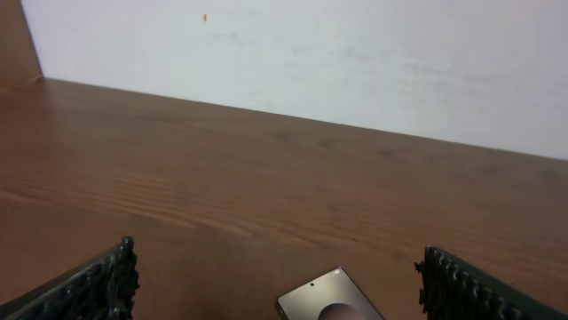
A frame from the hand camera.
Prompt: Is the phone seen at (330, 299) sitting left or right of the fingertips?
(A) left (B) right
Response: B

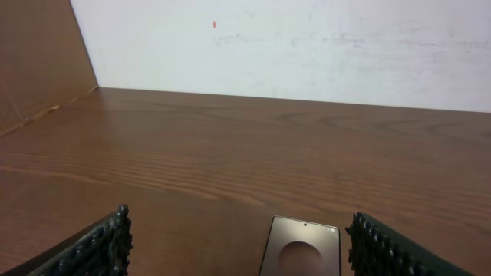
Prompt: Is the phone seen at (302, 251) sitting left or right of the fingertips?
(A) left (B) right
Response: B

